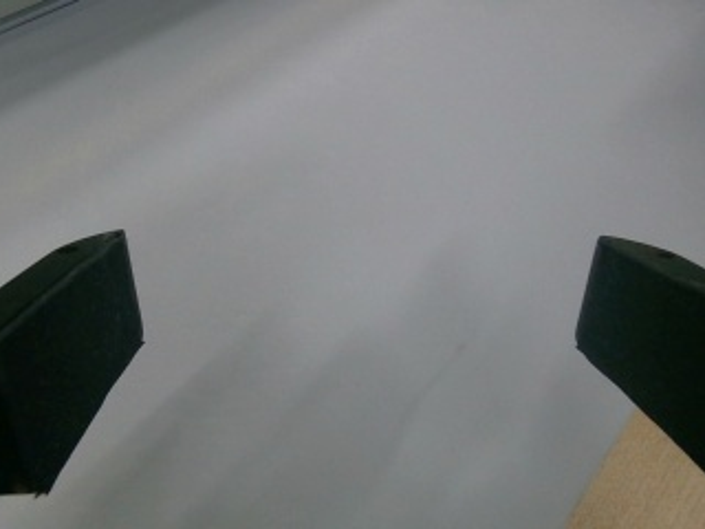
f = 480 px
what depth is the spot at x=673, y=303 at
(A) 0.07 metres
(B) 0.10 metres
(A) 0.07 metres
From where the camera stands, is the spot at x=635, y=65 or the spot at x=300, y=173 closer?
(A) the spot at x=635, y=65
(B) the spot at x=300, y=173
(B) the spot at x=300, y=173
How far back from the lens is the spot at x=516, y=393?
(A) 0.13 metres
(B) 0.03 metres
(C) 0.06 metres
(A) 0.13 metres
At what distance from the camera does the spot at x=518, y=104 appear?
(A) 0.19 metres
(B) 0.38 metres
(A) 0.19 metres
